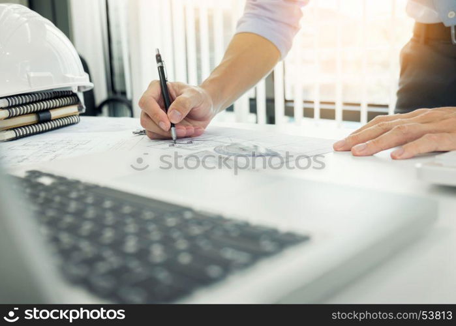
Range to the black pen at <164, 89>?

94.7 cm, roughly.

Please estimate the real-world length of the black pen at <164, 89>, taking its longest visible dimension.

About 13.5 cm.

